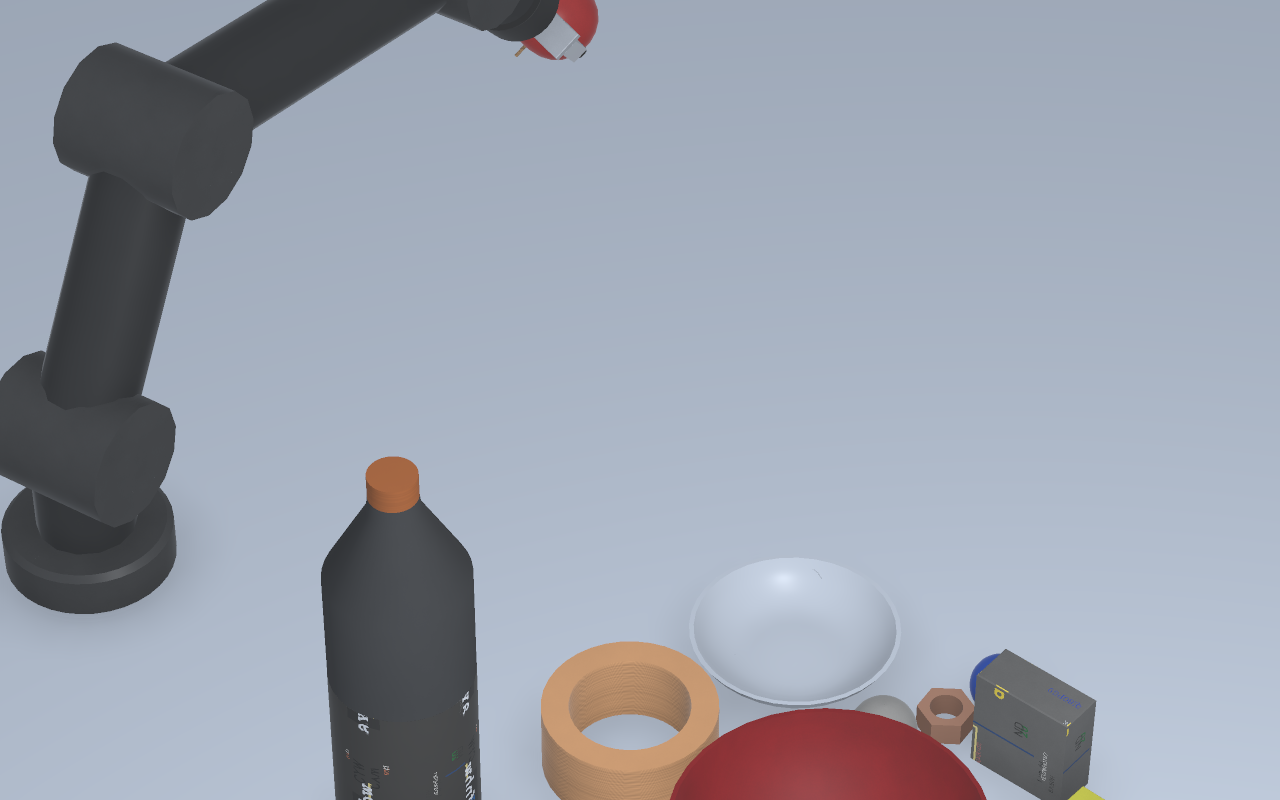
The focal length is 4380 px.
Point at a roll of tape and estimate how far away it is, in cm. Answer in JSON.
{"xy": [621, 692], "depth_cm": 274.8}
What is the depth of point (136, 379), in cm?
276.5
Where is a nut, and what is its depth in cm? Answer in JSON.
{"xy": [945, 705], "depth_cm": 275.8}
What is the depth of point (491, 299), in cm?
305.7
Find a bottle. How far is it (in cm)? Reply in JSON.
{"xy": [401, 649], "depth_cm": 250.3}
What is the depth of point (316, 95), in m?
3.226
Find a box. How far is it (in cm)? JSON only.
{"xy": [1032, 728], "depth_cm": 267.4}
